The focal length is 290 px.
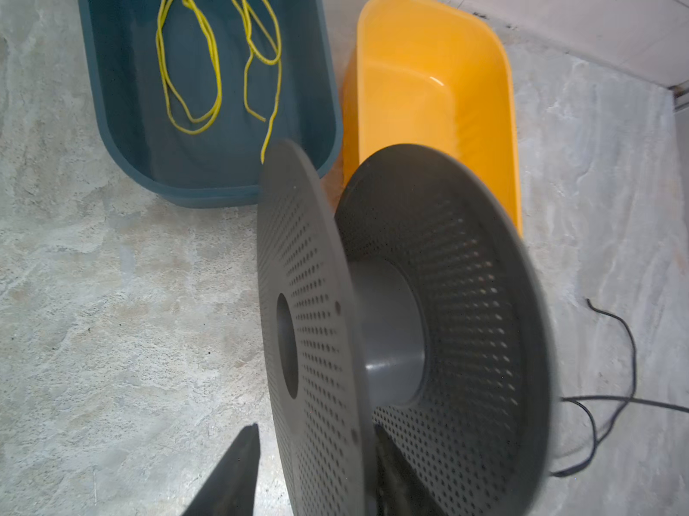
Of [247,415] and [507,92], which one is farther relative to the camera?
[507,92]

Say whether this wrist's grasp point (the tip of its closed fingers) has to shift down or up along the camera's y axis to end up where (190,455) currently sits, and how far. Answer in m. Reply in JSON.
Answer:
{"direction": "down", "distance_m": 0.094}

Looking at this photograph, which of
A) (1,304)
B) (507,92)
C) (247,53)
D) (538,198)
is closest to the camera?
(1,304)

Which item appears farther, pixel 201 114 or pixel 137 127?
pixel 201 114

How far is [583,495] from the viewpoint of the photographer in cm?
37.1

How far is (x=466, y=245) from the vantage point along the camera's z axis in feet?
0.386

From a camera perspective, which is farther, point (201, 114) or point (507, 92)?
point (507, 92)

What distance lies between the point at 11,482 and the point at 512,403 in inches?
12.42

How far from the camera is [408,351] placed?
13.5 cm

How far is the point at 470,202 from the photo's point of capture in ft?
0.378

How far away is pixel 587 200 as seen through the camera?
17.37 inches

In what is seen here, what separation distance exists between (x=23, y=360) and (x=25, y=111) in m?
0.178

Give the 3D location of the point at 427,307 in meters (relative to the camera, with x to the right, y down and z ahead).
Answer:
(0.037, 0.022, 0.136)

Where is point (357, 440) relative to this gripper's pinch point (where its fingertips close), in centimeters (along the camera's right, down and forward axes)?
(1.4, -1.5, -2.2)

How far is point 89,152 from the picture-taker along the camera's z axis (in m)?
0.216

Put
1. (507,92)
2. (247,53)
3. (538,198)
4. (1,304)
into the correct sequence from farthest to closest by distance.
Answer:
1. (538,198)
2. (507,92)
3. (247,53)
4. (1,304)

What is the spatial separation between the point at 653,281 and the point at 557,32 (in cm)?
36.4

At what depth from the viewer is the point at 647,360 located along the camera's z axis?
0.447 m

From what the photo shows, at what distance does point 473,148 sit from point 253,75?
244 millimetres

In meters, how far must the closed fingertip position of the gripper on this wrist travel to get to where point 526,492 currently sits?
0.073

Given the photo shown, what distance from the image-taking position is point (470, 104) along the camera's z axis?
0.346 meters

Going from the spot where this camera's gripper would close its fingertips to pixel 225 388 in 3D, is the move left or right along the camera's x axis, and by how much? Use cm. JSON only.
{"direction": "left", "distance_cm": 9.1}

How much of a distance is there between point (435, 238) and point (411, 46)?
0.869ft

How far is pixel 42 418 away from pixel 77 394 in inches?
1.00

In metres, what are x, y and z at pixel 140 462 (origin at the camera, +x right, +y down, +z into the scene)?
(-0.159, 0.149, 0.200)

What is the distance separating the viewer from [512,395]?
103 mm

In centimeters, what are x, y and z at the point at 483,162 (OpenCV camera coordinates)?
(14.7, -9.5, 33.7)
